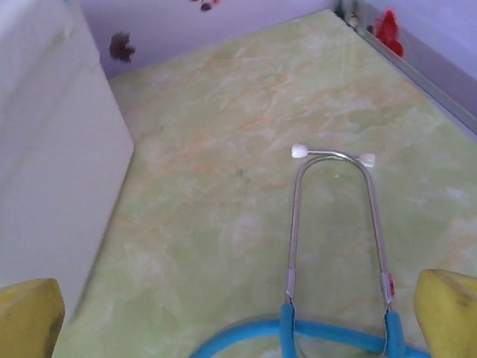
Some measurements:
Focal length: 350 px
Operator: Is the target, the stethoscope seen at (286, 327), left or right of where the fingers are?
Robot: right
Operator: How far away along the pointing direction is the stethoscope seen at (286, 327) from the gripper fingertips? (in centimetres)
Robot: 7.5
